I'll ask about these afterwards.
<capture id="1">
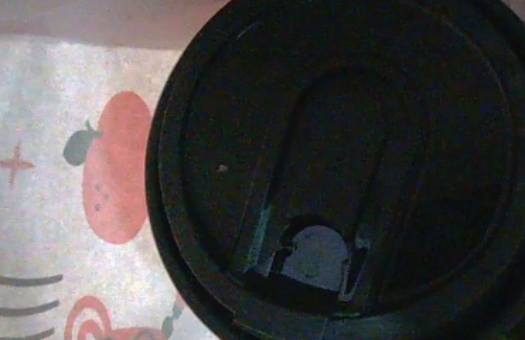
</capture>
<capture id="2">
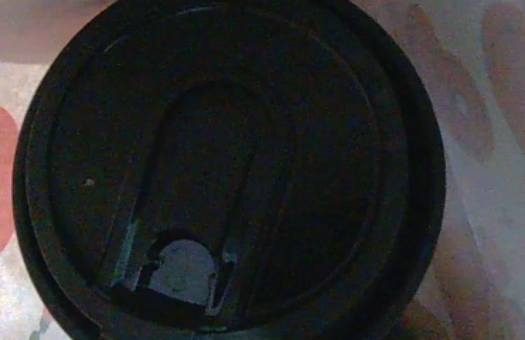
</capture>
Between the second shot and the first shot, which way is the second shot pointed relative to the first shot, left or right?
right
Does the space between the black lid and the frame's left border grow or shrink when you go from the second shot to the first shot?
grow
